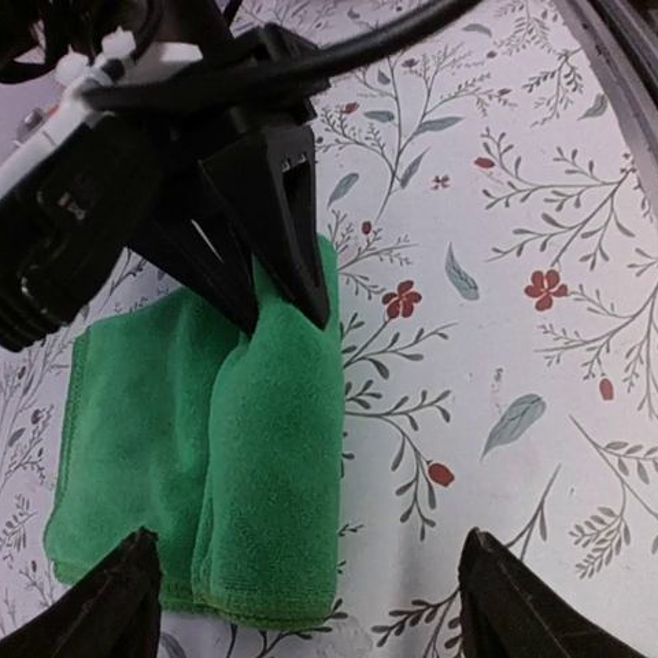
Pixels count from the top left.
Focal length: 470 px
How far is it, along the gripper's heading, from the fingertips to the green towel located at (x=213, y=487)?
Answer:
0.047 m
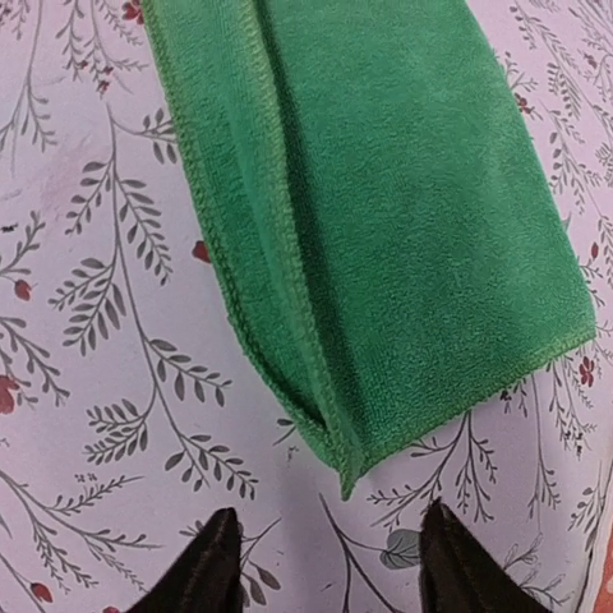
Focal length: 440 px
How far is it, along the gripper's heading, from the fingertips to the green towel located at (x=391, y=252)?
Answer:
0.072 m
